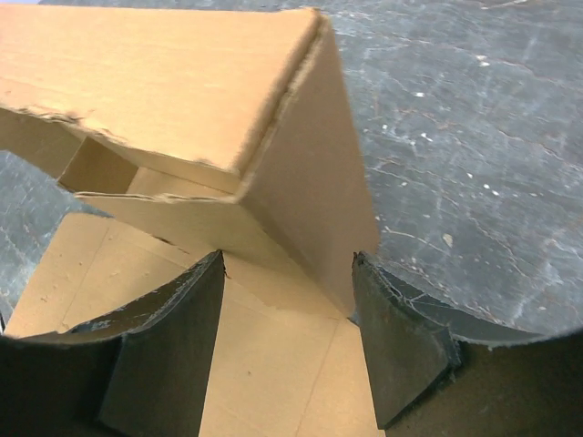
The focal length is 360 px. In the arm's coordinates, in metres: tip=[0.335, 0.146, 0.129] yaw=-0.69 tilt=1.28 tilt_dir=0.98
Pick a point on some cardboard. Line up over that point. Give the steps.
Cardboard: pixel (197, 125)
Going straight down, the gripper lands at: (287, 259)
Gap right in the picture ~ -0.006 m
Gap up in the picture ~ 0.024 m
Picture right, in the arm's axes = (cos(yaw), sin(yaw)) = (cos(-0.69), sin(-0.69)) = (0.771, -0.637)
Picture up, in the arm's axes = (-sin(yaw), cos(yaw)) = (0.637, 0.771)
Move = gap right * picture right + gap up * picture up = -0.006 * (0.771, -0.637) + 0.024 * (0.637, 0.771) = (0.011, 0.022) m
New position = tip + move = (0.335, 0.146) + (0.011, 0.022) = (0.346, 0.168) m
Distance to move = sqrt(0.011**2 + 0.022**2) = 0.025 m
Lined up to begin with (within 0.02 m)? 0.025 >= 0.02, so no
